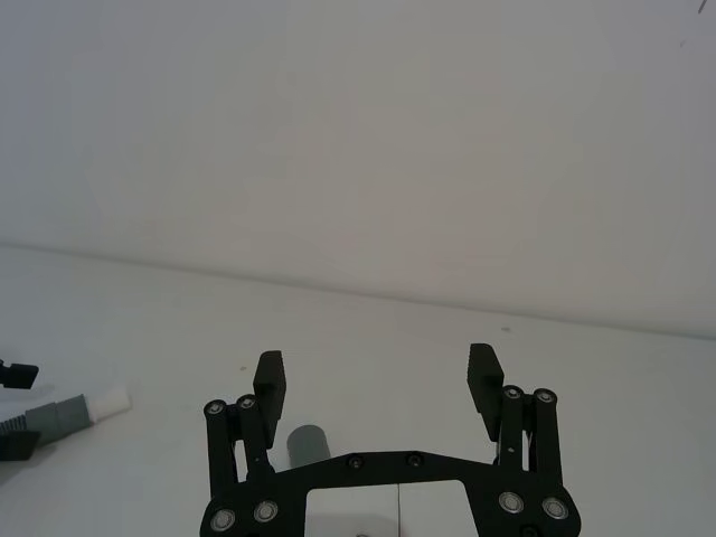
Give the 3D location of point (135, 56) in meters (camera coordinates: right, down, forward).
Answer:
(-0.239, -0.226, 0.464)

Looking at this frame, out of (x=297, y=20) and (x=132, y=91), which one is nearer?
(x=297, y=20)

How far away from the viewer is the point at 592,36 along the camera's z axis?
379 mm

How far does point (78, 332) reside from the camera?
0.439m

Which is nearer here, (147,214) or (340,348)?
(340,348)

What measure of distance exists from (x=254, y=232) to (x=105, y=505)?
1.079 feet

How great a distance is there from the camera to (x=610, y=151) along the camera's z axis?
0.418 meters

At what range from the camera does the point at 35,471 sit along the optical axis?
293 mm

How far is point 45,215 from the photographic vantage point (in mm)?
581

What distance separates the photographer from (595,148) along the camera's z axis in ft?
1.375

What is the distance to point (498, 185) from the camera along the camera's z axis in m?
0.452

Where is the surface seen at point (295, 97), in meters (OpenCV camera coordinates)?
(-0.066, -0.176, 0.452)

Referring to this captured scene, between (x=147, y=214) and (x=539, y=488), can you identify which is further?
(x=147, y=214)

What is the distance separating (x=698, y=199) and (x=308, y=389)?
0.412 metres

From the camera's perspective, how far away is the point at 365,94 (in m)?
0.437

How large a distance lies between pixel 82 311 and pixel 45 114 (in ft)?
0.796

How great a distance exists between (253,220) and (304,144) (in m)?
0.117

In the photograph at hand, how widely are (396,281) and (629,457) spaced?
28.7 cm

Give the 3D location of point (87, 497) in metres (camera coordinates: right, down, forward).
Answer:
(-0.171, 0.144, 0.274)

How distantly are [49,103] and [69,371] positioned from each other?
325mm

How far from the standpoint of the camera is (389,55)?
416mm

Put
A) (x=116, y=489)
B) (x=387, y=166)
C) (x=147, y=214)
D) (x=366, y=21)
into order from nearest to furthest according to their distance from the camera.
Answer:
(x=116, y=489) < (x=366, y=21) < (x=387, y=166) < (x=147, y=214)

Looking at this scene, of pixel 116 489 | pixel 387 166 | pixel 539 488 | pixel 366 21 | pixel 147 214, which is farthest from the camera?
pixel 147 214
